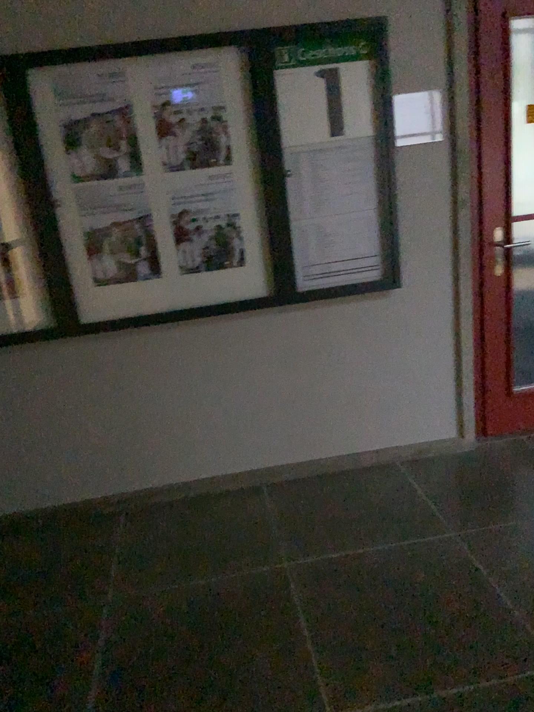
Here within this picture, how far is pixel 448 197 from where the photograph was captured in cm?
271

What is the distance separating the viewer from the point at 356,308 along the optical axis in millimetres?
2775

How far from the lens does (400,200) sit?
2666mm

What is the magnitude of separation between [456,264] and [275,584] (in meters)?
1.67

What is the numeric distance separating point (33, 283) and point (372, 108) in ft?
5.37

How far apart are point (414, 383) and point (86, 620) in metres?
1.78

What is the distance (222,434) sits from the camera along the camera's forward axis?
284cm

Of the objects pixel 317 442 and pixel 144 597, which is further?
pixel 317 442

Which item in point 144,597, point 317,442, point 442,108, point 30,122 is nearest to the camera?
point 144,597

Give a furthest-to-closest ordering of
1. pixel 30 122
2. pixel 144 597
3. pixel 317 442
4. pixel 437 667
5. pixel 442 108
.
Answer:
pixel 317 442 → pixel 442 108 → pixel 30 122 → pixel 144 597 → pixel 437 667

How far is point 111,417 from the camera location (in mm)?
2740

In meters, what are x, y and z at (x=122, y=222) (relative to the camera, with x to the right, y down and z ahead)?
(-0.61, -0.54, 2.52)

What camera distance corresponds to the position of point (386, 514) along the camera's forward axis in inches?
98.4

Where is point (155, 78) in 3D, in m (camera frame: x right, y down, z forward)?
(-0.45, -1.10, 2.39)

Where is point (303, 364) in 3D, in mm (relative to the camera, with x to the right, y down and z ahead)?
(178, 77, 2812)

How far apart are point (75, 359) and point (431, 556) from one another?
1706mm

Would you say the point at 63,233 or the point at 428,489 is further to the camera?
the point at 428,489

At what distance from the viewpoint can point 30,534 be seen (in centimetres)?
265

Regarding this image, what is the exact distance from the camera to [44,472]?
9.07 feet

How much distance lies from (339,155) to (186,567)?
1833 mm

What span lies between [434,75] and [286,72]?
2.11ft

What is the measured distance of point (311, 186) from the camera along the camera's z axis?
2600 millimetres

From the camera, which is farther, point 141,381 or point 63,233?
point 141,381
